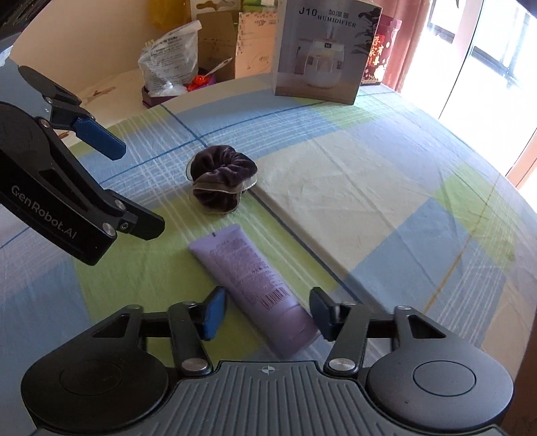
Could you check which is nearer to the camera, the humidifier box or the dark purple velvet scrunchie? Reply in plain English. The dark purple velvet scrunchie is closer.
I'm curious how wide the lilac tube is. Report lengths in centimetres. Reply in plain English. Around 3.1 cm across.
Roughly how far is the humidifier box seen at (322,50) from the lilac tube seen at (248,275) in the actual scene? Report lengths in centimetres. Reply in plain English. About 32.7 cm apart.
